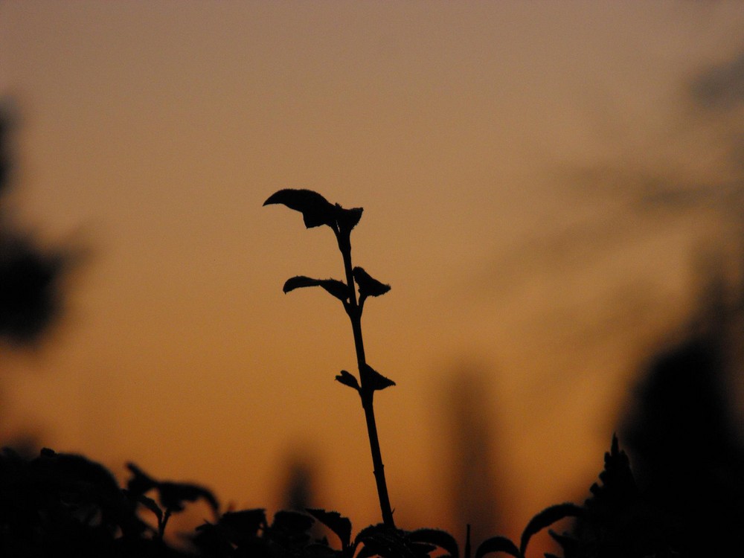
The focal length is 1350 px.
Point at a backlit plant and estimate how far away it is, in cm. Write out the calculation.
Location: (353, 308)
Edge pixels: (314, 192), (394, 525)
Size in the image = √((394 - 314)² + (525 - 192)²) = 342 px
True size ≈ 14.6 cm
Distance from the camera = focal length × true size / size in the image = 1350 × 14.6 / 342 = 57.6 cm
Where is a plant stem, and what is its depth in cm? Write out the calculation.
Location: (365, 387)
Edge pixels: (343, 237), (387, 525)
Size in the image = √((387 - 343)² + (525 - 237)²) = 291 px
True size ≈ 12.0 cm
Distance from the camera = focal length × true size / size in the image = 1350 × 12.0 / 291 = 55.7 cm
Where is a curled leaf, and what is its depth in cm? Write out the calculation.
Location: (317, 209)
Edge pixels: (271, 194), (357, 222)
Size in the image = √((357 - 271)² + (222 - 194)²) = 90 px
True size ≈ 3.9 cm
Distance from the camera = focal length × true size / size in the image = 1350 × 3.9 / 90 = 58.5 cm
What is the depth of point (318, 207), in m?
0.579
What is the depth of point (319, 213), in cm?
58.0
